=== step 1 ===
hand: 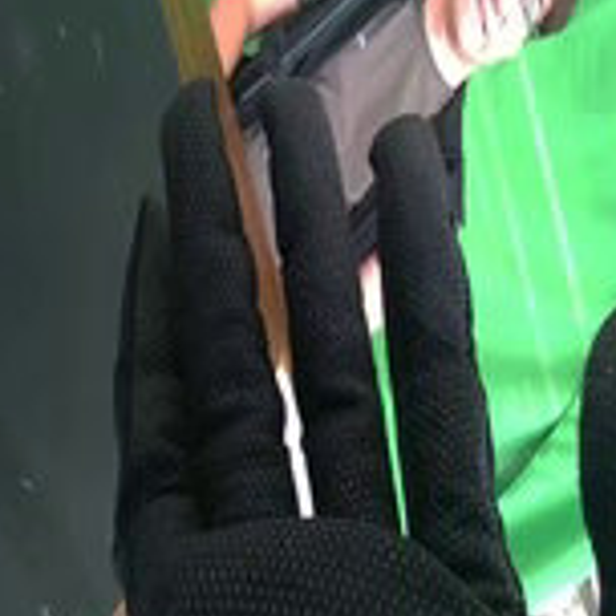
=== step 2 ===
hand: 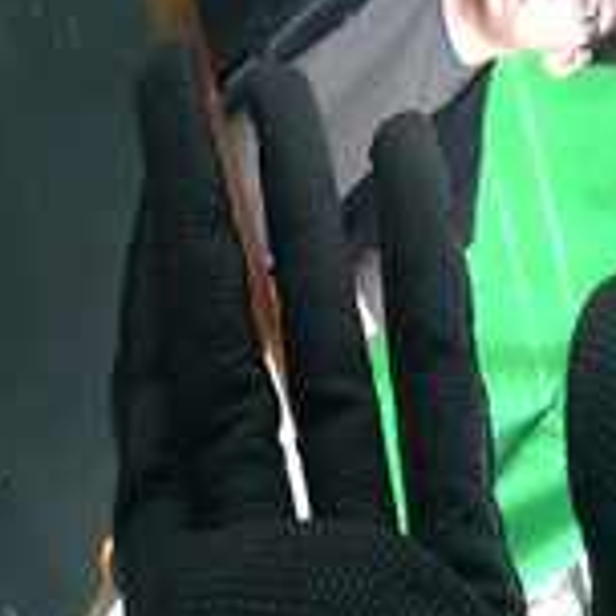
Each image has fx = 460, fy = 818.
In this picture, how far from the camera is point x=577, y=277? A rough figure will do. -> 1.3m.
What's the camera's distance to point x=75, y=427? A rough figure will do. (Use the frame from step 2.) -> 0.2m.
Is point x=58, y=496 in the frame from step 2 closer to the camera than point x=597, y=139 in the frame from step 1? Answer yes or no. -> Yes.
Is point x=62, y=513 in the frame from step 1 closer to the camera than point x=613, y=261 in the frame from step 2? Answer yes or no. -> Yes.
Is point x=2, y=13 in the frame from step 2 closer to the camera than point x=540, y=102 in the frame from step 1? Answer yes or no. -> Yes.
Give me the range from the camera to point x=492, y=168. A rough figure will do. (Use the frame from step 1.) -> 1.4m.
